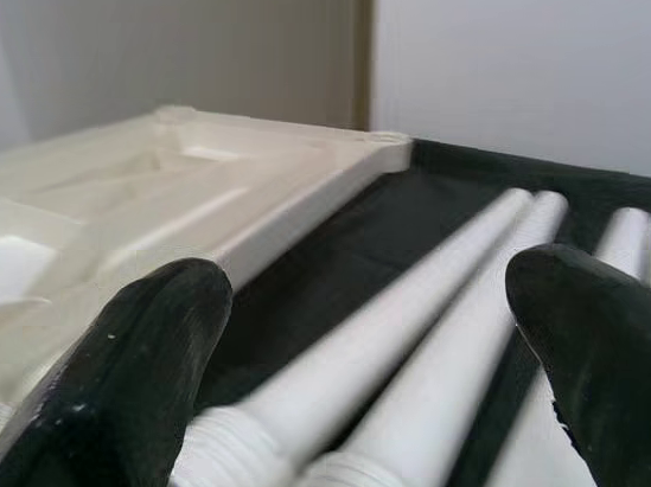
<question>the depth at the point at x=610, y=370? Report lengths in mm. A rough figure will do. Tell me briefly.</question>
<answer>Somewhere near 69 mm.</answer>
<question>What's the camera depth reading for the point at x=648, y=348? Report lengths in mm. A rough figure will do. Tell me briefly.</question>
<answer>That's 64 mm.</answer>
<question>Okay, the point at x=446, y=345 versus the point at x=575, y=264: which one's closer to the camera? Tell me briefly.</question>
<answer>The point at x=575, y=264 is closer to the camera.</answer>
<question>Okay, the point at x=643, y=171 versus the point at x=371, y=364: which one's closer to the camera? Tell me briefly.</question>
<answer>The point at x=371, y=364 is nearer the lens.</answer>
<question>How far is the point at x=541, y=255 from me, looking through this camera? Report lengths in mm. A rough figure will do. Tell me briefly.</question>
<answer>Around 90 mm.</answer>
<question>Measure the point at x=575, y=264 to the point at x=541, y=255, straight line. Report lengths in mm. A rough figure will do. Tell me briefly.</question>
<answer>Just about 8 mm.</answer>
